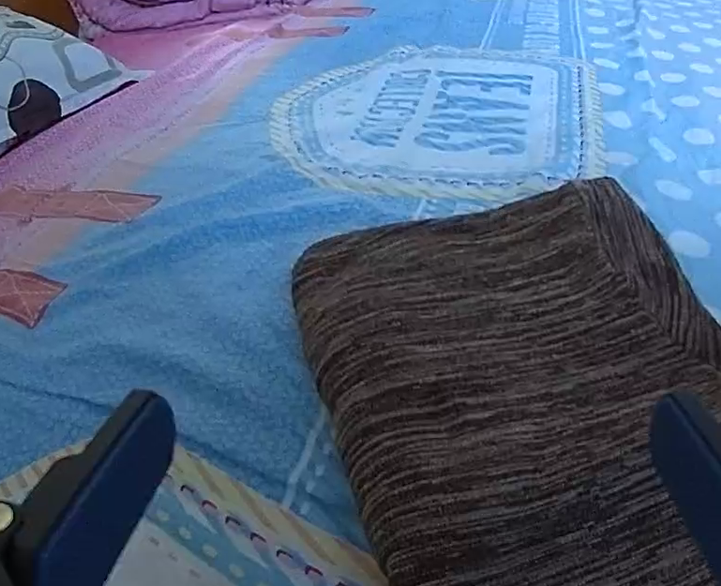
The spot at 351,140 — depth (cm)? about 50.2 cm
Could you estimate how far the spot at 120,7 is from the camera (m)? about 0.954 m
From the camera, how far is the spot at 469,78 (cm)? about 58.0 cm
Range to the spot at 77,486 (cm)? about 7.9 cm
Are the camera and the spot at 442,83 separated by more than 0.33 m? yes
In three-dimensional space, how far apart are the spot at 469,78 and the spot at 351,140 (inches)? about 6.9 in
